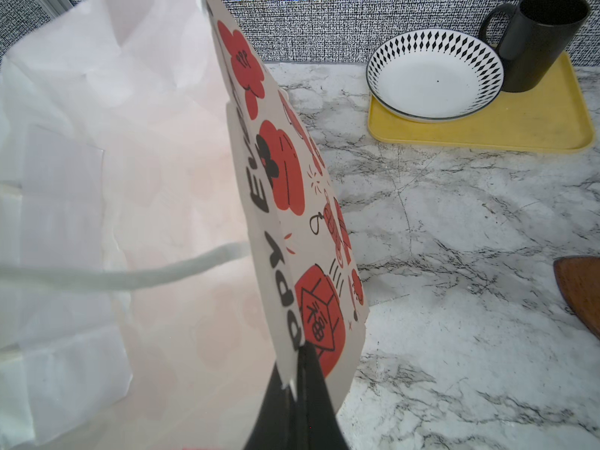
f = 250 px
What's the range from the camera to the point at (570, 254)? Answer: 12.8 inches
How far are the point at (59, 44) and the point at (301, 39) from each other? Answer: 19.6 inches
How much more remote from the camera is the point at (583, 224) than the point at (434, 375)? Answer: 1.8 inches
How much extra distance from the camera does the point at (329, 134) have compared with the point at (59, 44)? Answer: 13.2 inches
How far is the point at (301, 39) from me, looking through this camera? Answer: 20.5 inches
How far into the scene is the point at (355, 15), counting from the camera? Answer: 18.4 inches
Length of the straight line joining the point at (329, 134) and the point at (434, 375)? Answer: 14.5 inches
